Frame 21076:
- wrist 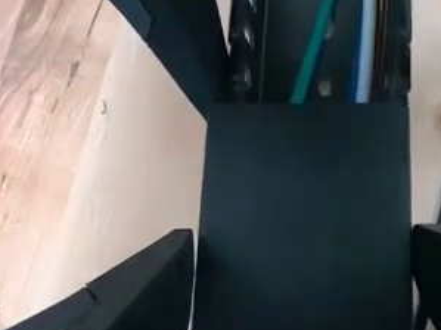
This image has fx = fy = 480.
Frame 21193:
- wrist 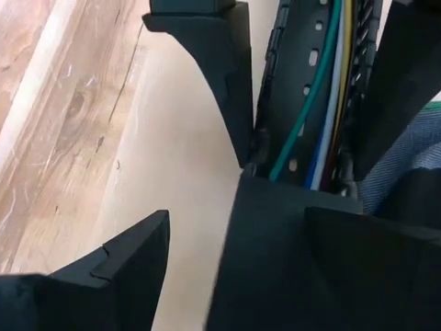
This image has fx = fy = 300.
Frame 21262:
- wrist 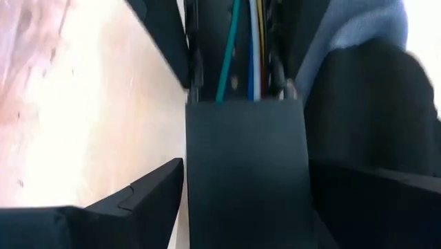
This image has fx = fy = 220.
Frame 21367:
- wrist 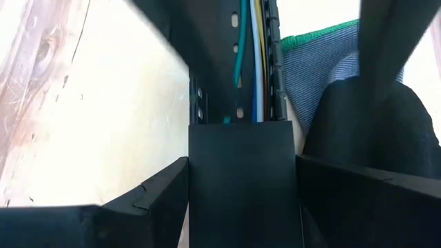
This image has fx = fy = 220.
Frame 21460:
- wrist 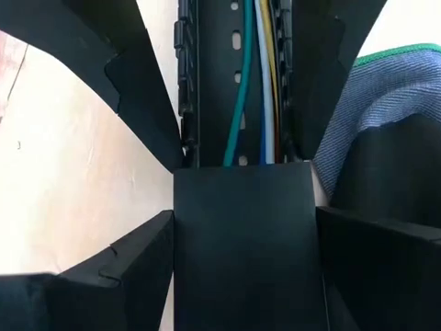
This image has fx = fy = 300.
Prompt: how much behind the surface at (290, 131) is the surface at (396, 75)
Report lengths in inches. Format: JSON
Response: {"value_in": 1.1}

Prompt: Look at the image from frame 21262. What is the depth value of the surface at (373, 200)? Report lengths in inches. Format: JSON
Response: {"value_in": 2.4}

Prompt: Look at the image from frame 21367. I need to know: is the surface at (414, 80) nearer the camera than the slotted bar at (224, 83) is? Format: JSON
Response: {"value": false}

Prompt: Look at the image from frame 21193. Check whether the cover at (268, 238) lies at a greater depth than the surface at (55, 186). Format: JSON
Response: {"value": false}

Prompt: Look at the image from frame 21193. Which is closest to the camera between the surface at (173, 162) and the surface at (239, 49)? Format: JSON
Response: {"value": "surface at (239, 49)"}

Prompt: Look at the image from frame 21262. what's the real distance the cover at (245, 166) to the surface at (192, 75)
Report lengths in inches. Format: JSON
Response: {"value_in": 1.9}

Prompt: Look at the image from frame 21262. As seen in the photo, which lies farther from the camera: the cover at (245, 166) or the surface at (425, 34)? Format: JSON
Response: {"value": "surface at (425, 34)"}

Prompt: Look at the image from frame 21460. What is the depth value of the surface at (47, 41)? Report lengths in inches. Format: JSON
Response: {"value_in": 2.9}

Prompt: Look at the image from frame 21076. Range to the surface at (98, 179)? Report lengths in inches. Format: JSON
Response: {"value_in": 7.1}

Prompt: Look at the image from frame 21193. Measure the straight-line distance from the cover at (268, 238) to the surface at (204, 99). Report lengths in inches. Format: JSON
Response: {"value_in": 4.4}

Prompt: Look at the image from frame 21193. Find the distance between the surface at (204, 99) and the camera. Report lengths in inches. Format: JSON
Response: {"value_in": 7.8}

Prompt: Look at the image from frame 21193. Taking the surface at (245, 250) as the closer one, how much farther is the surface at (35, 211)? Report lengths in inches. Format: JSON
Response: {"value_in": 2.6}

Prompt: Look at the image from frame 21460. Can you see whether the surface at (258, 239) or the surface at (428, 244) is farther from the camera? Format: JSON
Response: {"value": "surface at (258, 239)"}

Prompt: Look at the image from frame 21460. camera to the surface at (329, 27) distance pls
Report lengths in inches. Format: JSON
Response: {"value_in": 3.1}

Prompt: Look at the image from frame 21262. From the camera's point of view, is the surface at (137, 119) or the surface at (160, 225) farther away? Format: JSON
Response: {"value": "surface at (137, 119)"}

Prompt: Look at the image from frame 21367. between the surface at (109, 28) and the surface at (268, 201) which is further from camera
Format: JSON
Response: {"value": "surface at (109, 28)"}

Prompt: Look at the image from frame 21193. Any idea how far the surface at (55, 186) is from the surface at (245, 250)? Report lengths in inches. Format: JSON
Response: {"value_in": 5.3}

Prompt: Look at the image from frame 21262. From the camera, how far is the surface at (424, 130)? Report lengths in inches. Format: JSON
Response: {"value_in": 5.2}

